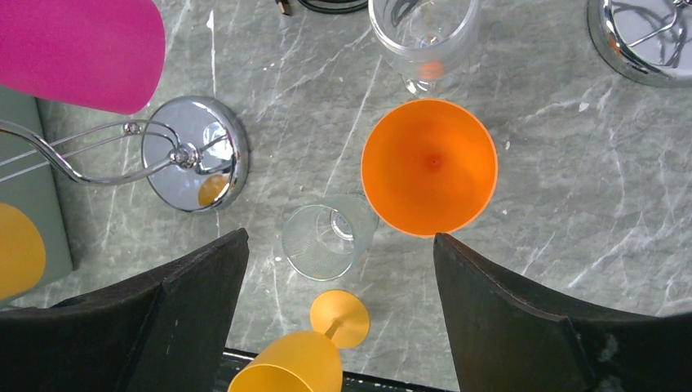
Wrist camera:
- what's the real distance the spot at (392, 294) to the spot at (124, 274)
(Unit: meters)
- It's about 0.390 m.
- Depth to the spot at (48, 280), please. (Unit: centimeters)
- I'd say 49.3 cm.
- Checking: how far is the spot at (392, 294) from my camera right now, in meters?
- Around 0.407 m.
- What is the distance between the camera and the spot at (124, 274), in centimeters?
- Maybe 50.9 cm.
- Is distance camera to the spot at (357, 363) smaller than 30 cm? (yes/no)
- no
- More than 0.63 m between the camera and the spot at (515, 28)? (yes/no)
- no
